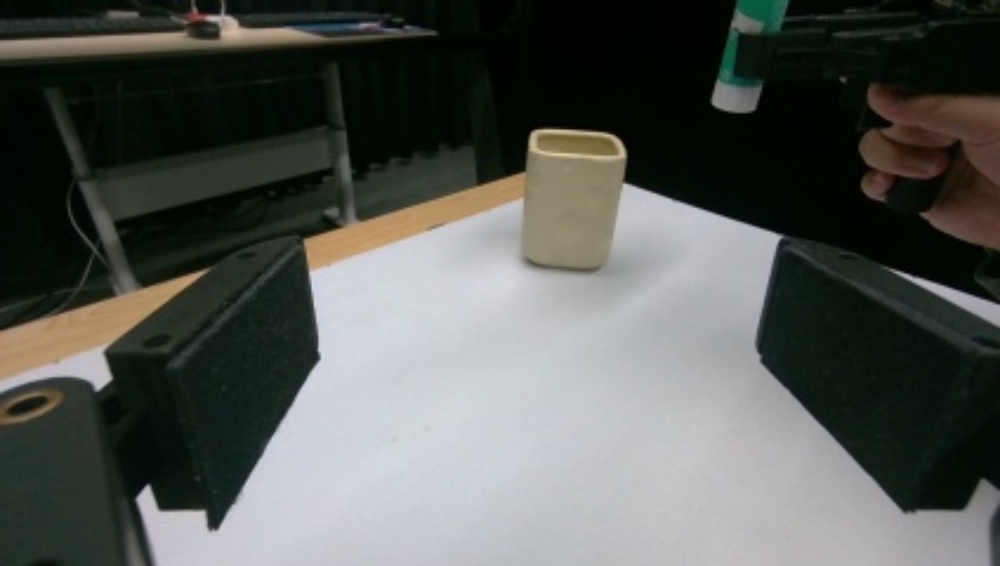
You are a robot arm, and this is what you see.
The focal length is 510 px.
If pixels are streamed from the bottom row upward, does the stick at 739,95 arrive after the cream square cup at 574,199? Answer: yes
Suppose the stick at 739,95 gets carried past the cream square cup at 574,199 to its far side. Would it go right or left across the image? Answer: left
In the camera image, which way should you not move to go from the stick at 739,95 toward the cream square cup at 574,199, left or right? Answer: right
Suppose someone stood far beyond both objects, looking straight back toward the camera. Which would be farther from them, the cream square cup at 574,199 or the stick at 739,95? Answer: the stick
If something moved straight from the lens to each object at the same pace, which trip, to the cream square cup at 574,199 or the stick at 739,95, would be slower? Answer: the cream square cup
